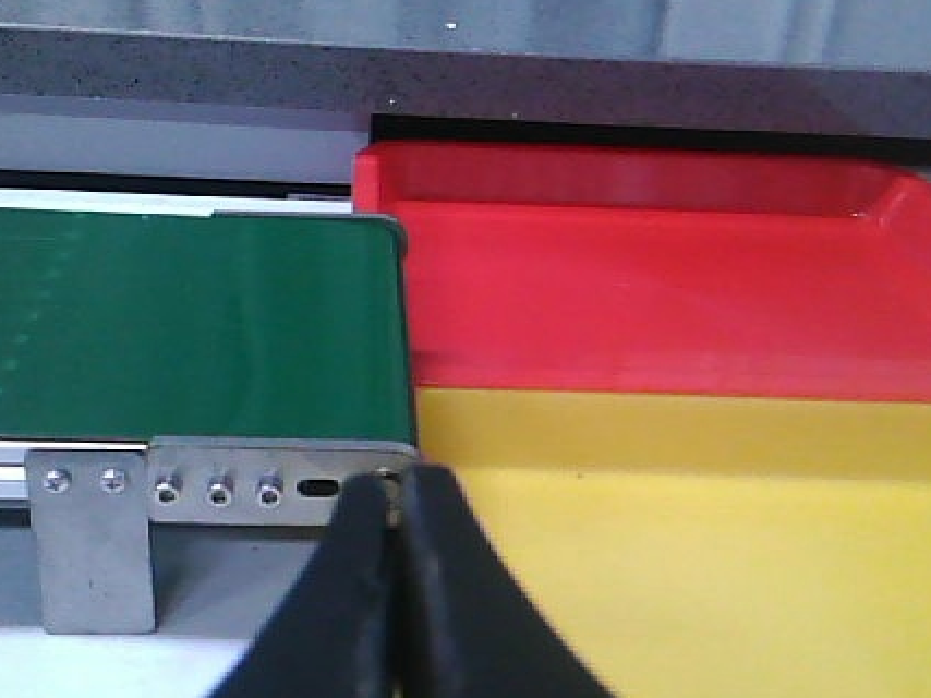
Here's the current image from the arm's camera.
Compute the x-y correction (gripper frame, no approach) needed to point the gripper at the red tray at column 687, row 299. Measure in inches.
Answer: 5.5 in to the right; 5.3 in down
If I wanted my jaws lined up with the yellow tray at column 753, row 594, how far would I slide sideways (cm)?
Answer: 11.3 cm to the right
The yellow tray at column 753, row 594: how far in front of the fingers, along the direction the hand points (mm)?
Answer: 199 mm
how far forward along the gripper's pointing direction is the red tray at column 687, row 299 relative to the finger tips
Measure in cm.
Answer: 40.0 cm
